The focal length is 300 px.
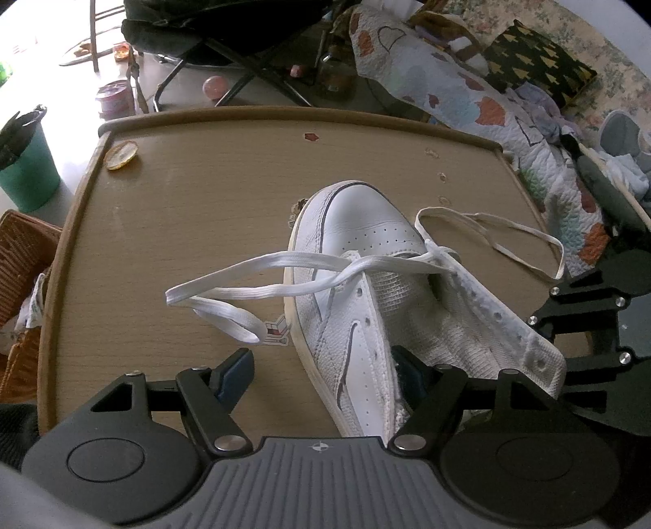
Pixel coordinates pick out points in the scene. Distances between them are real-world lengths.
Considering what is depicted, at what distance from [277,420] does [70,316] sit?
0.482ft

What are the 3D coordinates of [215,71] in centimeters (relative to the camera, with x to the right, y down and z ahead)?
(-46.7, -93.8, 106.6)

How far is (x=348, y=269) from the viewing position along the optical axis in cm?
12.6

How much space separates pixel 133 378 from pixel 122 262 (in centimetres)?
12.5

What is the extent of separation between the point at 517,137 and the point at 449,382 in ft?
2.563

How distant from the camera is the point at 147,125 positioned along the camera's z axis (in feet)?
0.763

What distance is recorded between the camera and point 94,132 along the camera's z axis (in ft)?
2.731

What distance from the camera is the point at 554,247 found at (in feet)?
0.894

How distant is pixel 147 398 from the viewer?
7.2 centimetres

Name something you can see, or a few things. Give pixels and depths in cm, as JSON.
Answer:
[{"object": "small sticker", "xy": [276, 330], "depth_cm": 17.5}, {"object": "wooden table", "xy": [195, 212], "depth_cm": 20.1}]

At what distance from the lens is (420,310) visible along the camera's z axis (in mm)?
153

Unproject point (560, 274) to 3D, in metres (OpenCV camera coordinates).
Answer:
(0.255, -0.008, 0.253)

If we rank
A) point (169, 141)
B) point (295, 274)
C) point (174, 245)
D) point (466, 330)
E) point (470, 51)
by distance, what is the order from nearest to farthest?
point (466, 330)
point (295, 274)
point (174, 245)
point (169, 141)
point (470, 51)

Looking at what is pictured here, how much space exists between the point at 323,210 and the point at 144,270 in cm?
11.9

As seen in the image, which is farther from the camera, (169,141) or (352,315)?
(169,141)

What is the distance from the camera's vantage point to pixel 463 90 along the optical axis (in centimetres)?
64.6

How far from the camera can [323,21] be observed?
0.961 m

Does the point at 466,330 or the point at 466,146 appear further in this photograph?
the point at 466,146
